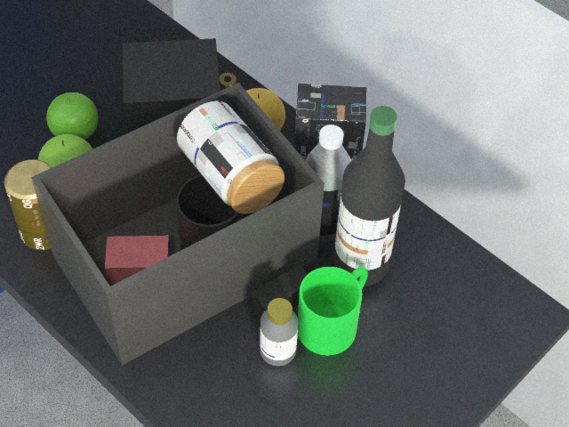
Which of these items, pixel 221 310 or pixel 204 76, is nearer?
pixel 221 310

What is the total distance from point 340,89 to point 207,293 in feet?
1.081

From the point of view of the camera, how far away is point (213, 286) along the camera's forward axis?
1.301 m

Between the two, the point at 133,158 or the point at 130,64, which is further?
the point at 130,64

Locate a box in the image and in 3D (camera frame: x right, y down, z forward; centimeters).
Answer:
[166,77], at (-16.9, -19.5, 148.5)

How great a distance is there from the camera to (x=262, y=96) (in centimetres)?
149.1

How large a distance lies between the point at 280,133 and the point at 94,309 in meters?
0.323

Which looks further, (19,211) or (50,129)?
(50,129)

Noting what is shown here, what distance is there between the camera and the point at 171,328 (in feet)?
4.318

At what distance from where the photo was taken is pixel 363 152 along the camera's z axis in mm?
1225

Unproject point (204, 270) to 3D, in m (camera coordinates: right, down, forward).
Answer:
(-0.097, 0.070, 1.261)

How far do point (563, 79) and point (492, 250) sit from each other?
48.6cm

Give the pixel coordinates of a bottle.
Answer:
(371, 202)

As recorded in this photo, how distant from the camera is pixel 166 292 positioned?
4.086 ft

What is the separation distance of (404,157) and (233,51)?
478 mm

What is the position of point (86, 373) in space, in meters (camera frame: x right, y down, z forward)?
(-0.445, 0.359, 2.324)

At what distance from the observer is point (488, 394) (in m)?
1.300

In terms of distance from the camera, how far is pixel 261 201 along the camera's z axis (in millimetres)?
1293

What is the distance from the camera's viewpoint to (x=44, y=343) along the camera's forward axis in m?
2.365
